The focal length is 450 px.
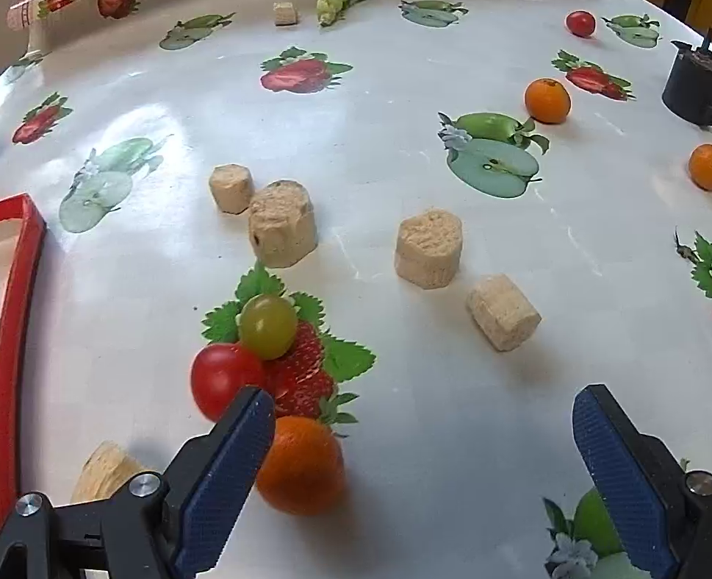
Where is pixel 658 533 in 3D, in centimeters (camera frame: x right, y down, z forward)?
(5.1, 4.4, 5.8)

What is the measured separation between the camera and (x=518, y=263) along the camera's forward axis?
22.3 centimetres

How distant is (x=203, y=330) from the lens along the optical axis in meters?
0.207

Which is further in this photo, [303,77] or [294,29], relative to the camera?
[294,29]

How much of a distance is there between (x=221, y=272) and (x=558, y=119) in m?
0.251

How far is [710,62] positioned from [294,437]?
44.5cm

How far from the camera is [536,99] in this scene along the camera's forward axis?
0.285m

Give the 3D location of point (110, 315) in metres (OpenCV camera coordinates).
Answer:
(-0.130, 0.015, 0.214)

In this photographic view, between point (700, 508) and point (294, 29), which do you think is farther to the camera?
point (294, 29)

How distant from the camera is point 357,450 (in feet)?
0.567

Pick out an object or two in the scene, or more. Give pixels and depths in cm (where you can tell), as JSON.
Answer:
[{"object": "red tomato", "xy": [223, 377], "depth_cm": 16.7}, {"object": "small tomato", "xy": [580, 23], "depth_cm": 39.0}, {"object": "orange", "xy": [300, 475], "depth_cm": 13.9}, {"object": "red-rimmed tray", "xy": [9, 346]}, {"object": "green grape", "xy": [267, 326], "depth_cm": 18.5}]

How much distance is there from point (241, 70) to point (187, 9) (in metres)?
0.225

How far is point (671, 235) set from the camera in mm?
231

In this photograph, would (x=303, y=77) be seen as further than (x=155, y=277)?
Yes

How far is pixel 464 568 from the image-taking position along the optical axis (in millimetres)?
142

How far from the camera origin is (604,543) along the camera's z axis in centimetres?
14.0

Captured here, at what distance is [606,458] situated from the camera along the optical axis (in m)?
0.086

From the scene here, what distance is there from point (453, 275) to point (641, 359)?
10.3 cm
